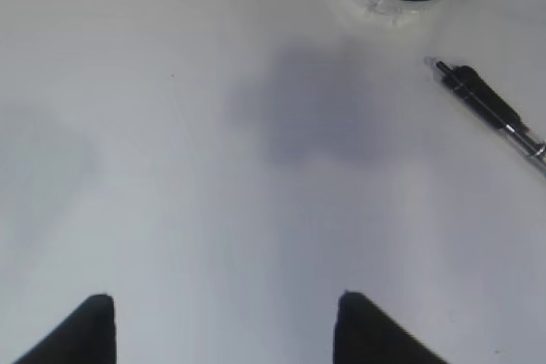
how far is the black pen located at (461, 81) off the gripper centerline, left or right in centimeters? right: 13.5
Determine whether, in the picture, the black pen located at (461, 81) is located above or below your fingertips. above
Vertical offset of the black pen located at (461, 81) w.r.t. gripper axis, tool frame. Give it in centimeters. up: 3.0
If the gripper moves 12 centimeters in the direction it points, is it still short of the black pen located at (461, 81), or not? yes
